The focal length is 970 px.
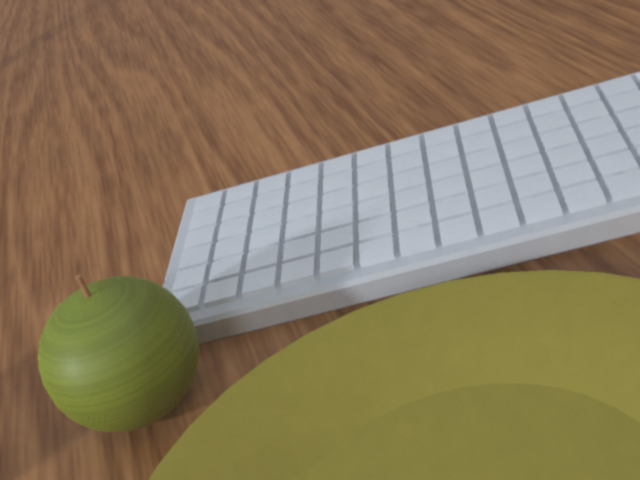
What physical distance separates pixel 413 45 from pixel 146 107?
216 mm

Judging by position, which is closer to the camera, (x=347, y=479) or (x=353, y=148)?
(x=347, y=479)

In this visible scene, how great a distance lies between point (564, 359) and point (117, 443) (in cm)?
19.0

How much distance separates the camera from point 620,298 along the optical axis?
0.364 meters

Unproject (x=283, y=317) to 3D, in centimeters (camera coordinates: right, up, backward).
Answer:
(-1.7, -3.5, -44.5)

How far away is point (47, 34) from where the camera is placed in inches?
41.72

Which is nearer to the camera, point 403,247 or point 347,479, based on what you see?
point 347,479

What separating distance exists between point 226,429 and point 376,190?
165mm

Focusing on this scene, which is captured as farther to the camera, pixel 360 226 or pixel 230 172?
pixel 230 172

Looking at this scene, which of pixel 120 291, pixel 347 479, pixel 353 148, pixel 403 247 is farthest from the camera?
pixel 353 148

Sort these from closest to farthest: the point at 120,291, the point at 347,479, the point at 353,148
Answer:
the point at 347,479, the point at 120,291, the point at 353,148

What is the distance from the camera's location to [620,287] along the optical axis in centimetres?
36.7

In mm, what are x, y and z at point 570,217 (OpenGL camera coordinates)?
(109, 10, -421)

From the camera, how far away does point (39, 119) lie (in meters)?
0.819

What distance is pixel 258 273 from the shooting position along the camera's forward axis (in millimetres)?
460

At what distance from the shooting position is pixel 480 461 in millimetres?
334

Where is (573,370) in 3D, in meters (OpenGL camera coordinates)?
(0.092, -0.047, -0.353)

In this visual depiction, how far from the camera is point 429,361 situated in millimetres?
379

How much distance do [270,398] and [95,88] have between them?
52.7 cm

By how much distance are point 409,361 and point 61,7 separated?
0.899 metres

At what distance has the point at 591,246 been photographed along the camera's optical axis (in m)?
0.423

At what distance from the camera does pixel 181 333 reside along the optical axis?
399 millimetres

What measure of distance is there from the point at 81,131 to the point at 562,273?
0.480 m
